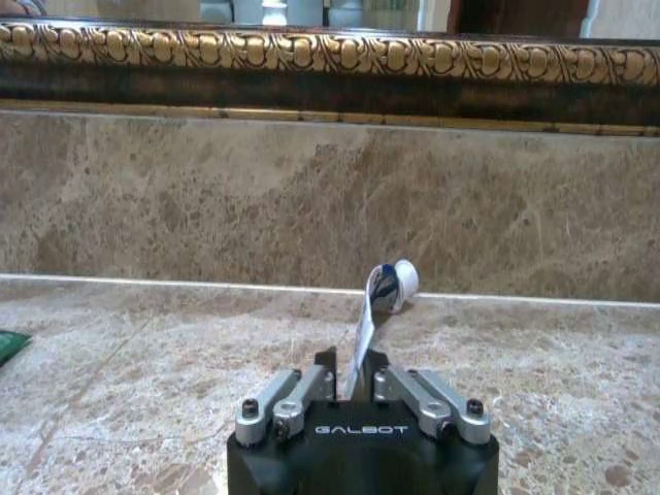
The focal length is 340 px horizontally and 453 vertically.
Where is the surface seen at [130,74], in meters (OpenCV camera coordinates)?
(-0.177, -0.118, 0.290)

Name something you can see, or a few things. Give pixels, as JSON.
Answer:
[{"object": "slim white tube", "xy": [366, 328]}]

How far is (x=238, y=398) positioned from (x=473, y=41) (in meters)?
0.276

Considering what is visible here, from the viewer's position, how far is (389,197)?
0.316 metres

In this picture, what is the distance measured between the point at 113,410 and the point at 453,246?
0.946 feet

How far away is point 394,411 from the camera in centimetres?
13.9

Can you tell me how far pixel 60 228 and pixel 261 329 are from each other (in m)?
0.224

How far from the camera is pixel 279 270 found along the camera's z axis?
334 millimetres

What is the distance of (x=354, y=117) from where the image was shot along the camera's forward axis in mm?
302

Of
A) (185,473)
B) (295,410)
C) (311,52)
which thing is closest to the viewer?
(295,410)

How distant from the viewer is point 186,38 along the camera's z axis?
0.278 meters

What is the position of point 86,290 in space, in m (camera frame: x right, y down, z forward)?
(-0.238, 0.025, 0.321)

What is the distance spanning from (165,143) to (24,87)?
0.414 feet

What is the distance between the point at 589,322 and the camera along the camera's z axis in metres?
0.306

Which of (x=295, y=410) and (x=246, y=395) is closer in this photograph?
(x=295, y=410)

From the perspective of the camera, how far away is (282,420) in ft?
0.415

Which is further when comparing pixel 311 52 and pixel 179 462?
pixel 311 52

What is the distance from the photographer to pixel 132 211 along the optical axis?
12.74 inches
